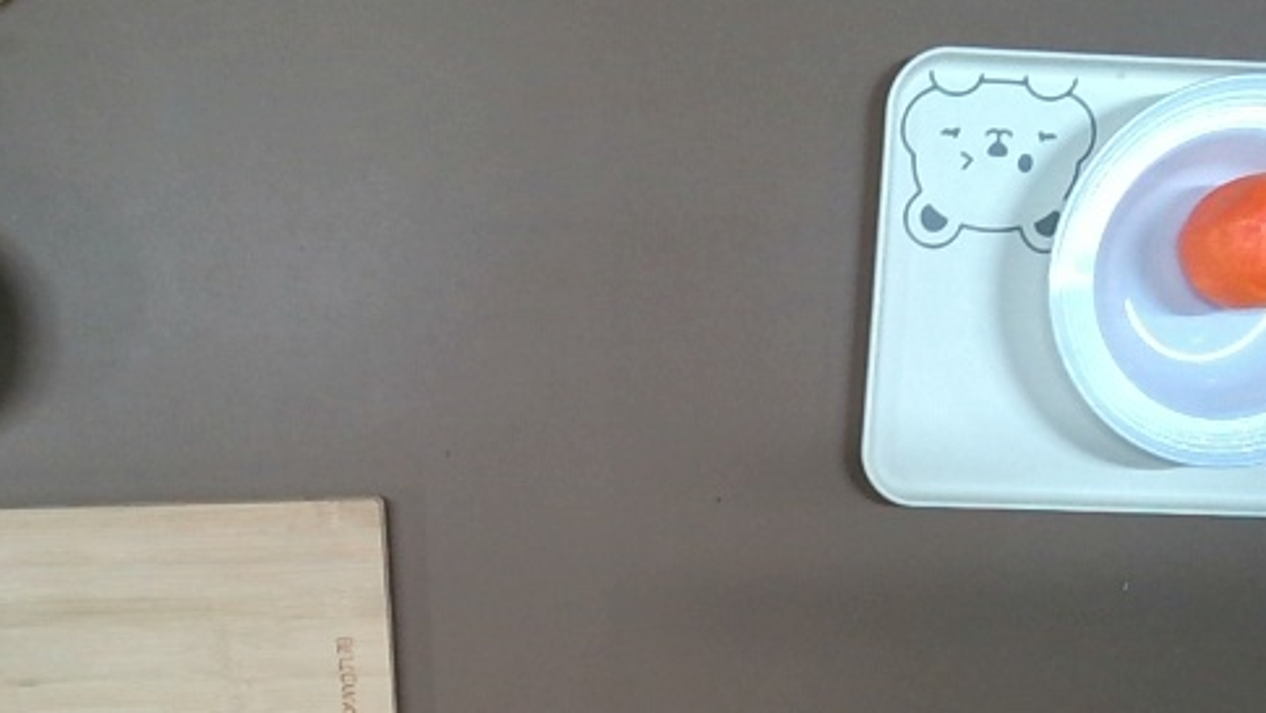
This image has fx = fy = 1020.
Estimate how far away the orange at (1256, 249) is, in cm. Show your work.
Real size: about 7.2 cm
Endpoints: (1256, 176), (1256, 306)
Size in pixels = 306 - 176 = 130 px
Depth = focal length * real size / size in pixels = 1020 * 7.2 / 130 = 56.5 cm
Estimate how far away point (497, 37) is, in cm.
57.8
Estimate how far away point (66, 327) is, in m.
0.598
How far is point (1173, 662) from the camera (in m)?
0.638
